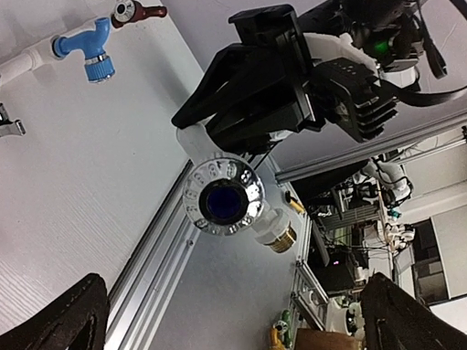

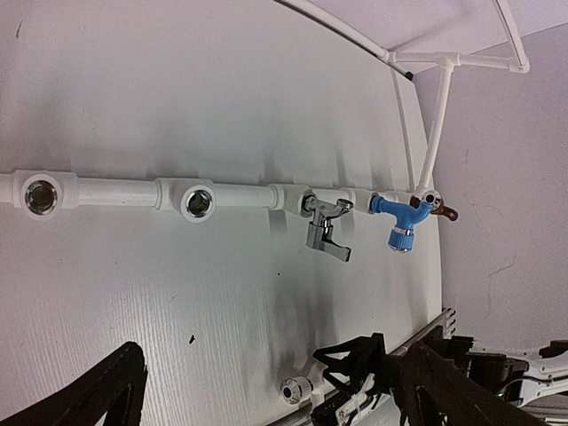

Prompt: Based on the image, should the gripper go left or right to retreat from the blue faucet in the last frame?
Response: left

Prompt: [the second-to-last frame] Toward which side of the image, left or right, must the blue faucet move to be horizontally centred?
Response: right

